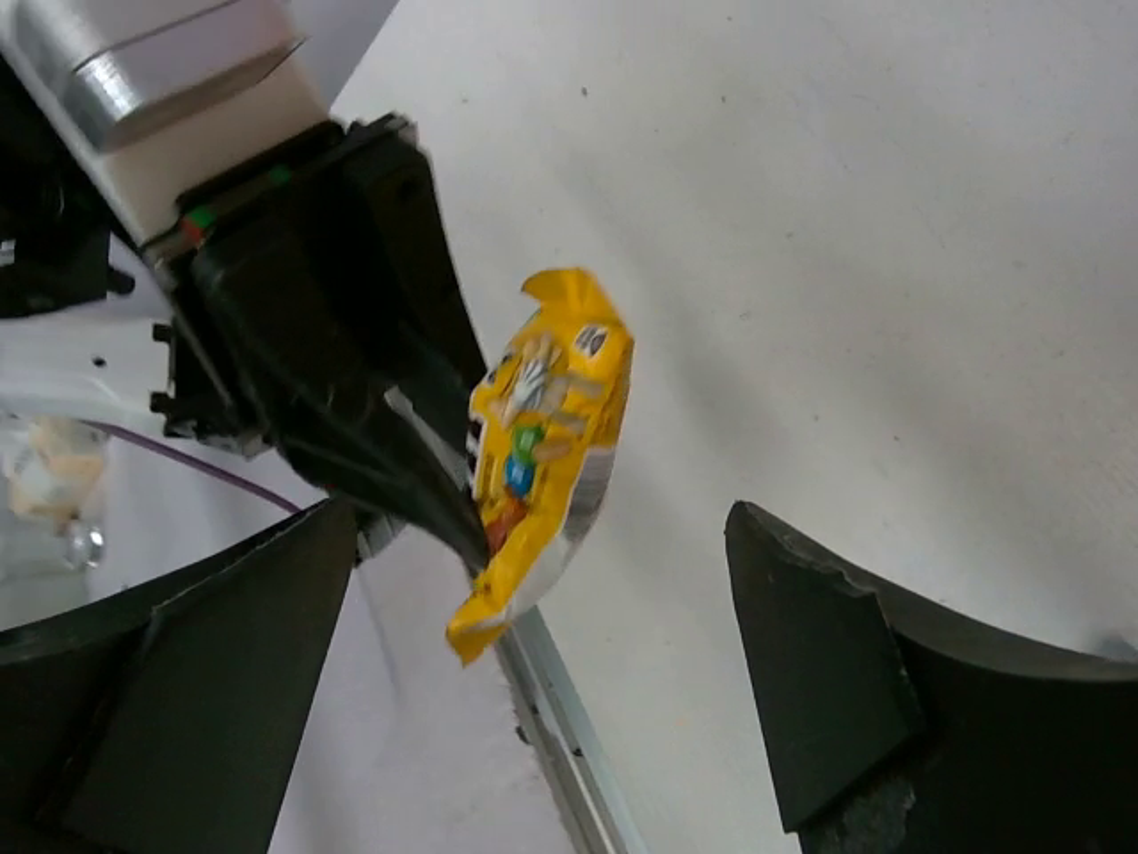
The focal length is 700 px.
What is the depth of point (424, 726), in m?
0.47
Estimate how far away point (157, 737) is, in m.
0.08
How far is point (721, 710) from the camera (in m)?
0.34
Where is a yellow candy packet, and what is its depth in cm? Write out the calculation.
Pixel: (546, 410)
Opposite edges: (497, 636), (576, 269)
Size in pixels = sqrt((576 - 497)^2 + (636 - 269)^2) = 375 px
Real size: about 10.7 cm
Distance from the camera = focal length * real size / size in pixels = 700 * 10.7 / 375 = 20.0 cm
